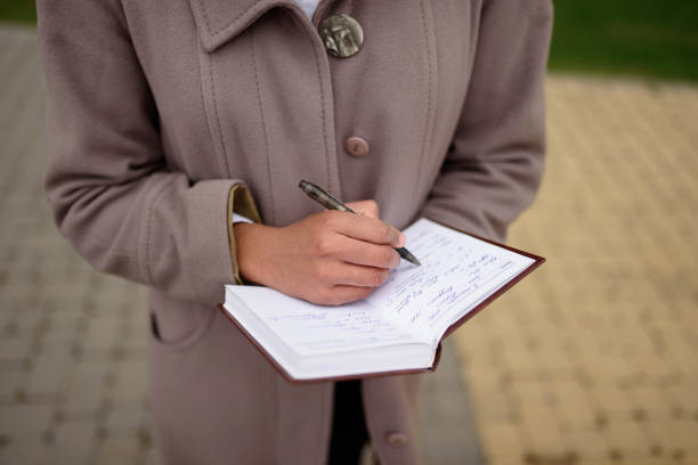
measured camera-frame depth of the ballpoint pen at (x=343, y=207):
0.49 m
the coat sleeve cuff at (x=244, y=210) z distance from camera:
0.54 m
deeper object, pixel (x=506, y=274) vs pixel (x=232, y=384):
Pixel (x=232, y=384)
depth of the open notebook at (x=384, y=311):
0.48 m
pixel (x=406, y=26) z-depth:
0.49 m
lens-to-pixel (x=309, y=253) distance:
0.48 m
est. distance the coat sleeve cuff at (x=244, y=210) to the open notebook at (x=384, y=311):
0.16 m
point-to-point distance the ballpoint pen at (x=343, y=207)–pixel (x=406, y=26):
0.15 m
